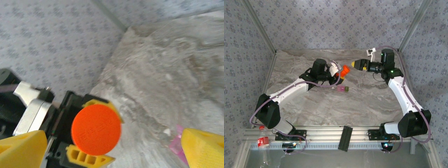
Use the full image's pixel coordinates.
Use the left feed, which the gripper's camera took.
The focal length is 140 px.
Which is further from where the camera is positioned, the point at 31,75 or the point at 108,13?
the point at 108,13

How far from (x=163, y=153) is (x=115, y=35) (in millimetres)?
728

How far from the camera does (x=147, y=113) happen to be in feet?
1.47

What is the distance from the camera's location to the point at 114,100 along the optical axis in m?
0.61

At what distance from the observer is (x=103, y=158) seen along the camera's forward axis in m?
0.18

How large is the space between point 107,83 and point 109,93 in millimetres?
77

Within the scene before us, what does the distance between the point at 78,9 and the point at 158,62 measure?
527 millimetres

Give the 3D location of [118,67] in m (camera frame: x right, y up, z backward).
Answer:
(0.029, 0.085, -0.711)

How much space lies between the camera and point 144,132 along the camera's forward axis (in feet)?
1.40

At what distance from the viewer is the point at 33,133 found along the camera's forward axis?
0.276 ft

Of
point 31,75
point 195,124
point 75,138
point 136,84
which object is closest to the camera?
point 75,138

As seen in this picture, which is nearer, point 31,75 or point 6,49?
point 6,49

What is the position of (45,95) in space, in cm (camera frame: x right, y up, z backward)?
(-8.6, -1.4, -17.5)

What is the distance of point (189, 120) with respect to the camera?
1.135 ft

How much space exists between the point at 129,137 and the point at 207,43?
0.38 m

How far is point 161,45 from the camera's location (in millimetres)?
550

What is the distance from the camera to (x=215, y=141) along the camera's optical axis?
7.0 cm
